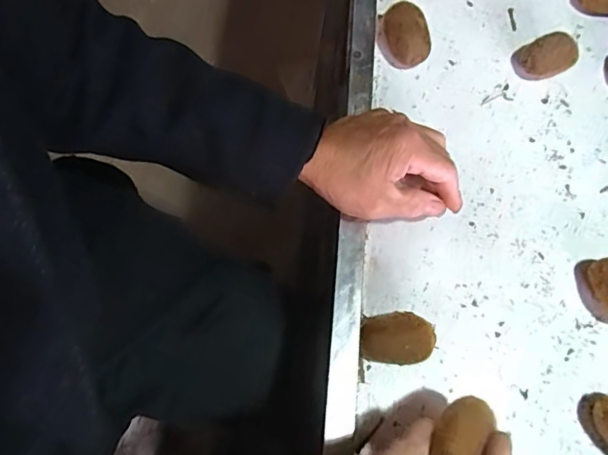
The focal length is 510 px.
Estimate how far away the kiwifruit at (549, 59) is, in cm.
49.0
